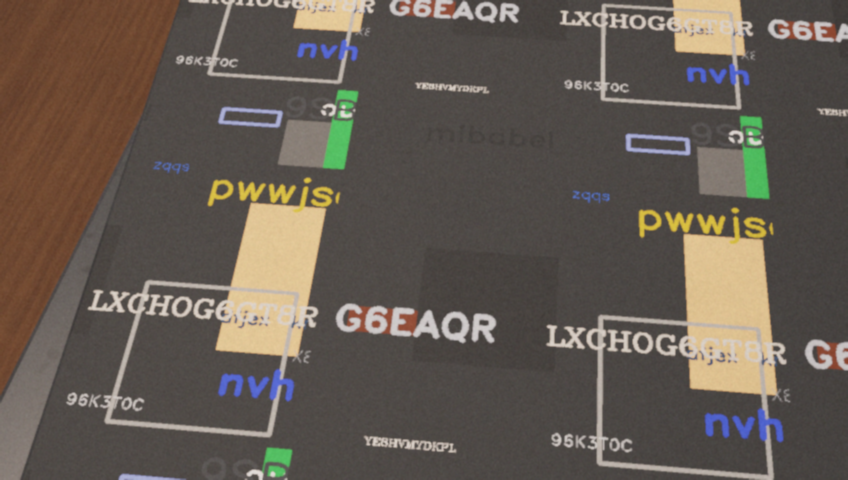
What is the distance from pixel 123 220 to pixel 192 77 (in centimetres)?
3.8

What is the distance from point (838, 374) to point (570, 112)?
0.239 feet

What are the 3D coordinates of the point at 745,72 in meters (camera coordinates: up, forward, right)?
(0.034, 0.239, 0.066)

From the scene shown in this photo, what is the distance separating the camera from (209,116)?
0.764 feet

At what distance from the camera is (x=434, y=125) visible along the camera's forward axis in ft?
0.757

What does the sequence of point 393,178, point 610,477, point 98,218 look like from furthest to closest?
1. point 98,218
2. point 393,178
3. point 610,477

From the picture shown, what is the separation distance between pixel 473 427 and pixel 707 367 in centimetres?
4.1

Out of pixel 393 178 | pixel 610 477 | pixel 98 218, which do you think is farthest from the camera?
pixel 98 218

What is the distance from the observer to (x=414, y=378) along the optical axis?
0.196 meters

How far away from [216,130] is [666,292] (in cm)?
9.3

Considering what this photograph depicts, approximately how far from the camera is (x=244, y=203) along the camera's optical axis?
21.9 centimetres

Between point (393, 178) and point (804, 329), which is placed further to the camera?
point (393, 178)

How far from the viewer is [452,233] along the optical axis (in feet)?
0.704

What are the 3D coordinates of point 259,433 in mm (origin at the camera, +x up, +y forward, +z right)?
(-32, 190, -27)

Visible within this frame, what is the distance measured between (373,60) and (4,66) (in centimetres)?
133.2

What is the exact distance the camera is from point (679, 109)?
0.233 m

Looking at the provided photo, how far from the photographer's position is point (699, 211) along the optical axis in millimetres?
217

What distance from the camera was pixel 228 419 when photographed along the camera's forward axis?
0.629 ft

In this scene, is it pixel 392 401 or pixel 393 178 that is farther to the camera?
pixel 393 178

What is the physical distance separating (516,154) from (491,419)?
0.058m

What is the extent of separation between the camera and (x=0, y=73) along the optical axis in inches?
57.09

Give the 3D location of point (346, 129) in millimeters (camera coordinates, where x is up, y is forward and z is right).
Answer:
(22, 230, -15)

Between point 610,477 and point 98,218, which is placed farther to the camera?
point 98,218
